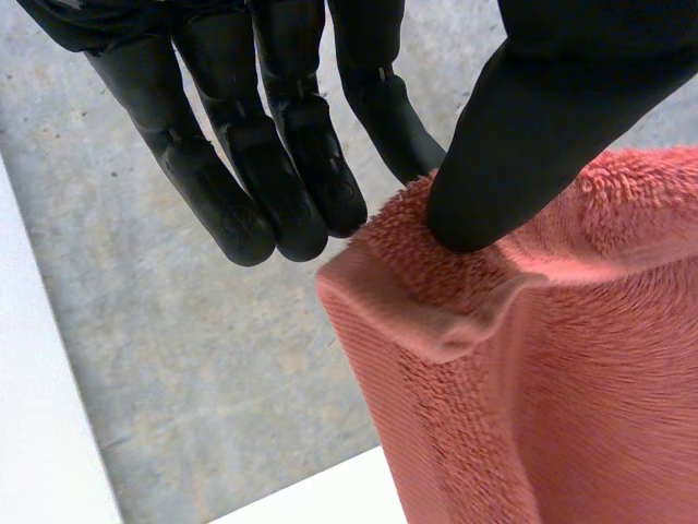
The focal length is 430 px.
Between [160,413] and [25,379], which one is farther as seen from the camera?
[160,413]

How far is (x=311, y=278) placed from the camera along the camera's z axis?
58.6cm

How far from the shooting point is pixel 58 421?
458mm

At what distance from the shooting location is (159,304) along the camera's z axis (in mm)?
556

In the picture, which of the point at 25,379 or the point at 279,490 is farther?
the point at 279,490

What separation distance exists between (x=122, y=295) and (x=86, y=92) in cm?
27.9

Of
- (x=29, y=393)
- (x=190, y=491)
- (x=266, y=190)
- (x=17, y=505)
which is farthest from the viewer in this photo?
(x=190, y=491)

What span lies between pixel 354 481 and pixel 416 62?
596 mm

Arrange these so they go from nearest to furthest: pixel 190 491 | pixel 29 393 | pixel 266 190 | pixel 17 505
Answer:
pixel 266 190 → pixel 17 505 → pixel 29 393 → pixel 190 491

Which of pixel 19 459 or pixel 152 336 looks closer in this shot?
pixel 19 459

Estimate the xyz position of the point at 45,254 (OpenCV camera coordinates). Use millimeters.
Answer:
(-392, -14, 545)

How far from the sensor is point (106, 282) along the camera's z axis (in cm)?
55.1

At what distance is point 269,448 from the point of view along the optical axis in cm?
55.6

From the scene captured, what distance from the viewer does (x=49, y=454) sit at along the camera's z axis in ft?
1.39

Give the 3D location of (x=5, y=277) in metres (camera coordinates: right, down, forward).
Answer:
(-0.375, 0.013, 0.463)

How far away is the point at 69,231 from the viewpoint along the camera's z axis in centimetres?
55.2

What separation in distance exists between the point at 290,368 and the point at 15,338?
304 mm

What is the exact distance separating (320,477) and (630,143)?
0.69 metres

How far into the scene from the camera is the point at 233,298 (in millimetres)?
570

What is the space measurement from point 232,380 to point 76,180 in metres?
0.33

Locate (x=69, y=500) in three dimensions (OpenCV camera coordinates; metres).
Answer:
(-0.282, 0.236, 0.427)

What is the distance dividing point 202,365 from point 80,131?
0.35 m

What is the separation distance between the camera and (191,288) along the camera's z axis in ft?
1.85
